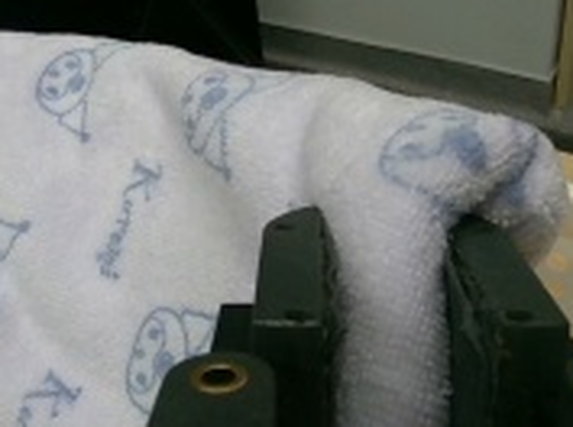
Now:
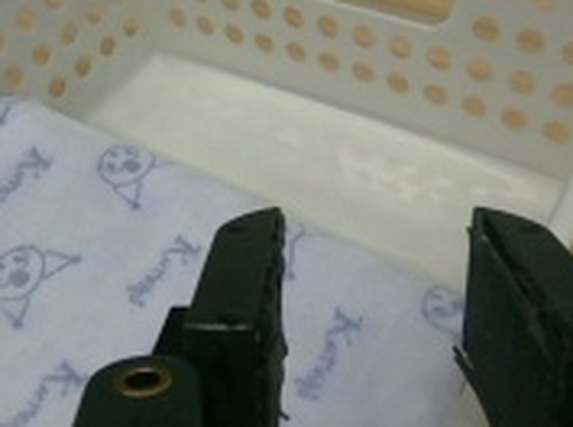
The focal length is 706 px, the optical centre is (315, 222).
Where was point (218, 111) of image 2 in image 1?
hidden
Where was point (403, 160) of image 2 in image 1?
hidden
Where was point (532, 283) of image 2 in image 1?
on the gripper
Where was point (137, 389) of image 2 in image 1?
on the gripper
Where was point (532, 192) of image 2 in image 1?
out of view
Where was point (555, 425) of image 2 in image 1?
on the gripper
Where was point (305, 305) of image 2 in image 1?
out of view
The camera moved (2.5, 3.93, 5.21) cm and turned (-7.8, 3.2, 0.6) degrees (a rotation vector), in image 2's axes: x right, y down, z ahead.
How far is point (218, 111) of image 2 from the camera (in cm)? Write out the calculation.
In image 1: hidden, so can't triangulate
Estimated depth ≈ 28.7 cm
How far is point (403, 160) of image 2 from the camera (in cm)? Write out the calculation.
In image 1: hidden, so can't triangulate
Estimated depth ≈ 26.2 cm
